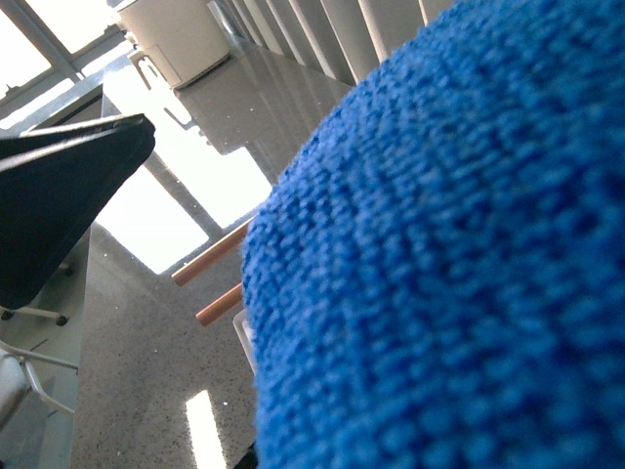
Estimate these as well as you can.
estimated 3D distance, the towel seen at (449, 255) to point (205, 166): 33.7 inches.
extra depth of point (312, 29) over point (398, 127): 28.5 inches.
nearest pick (the towel seen at (449, 255), point (205, 166)): The towel seen at (449, 255).
nearer of point (459, 433) and point (196, 444): Point (459, 433).
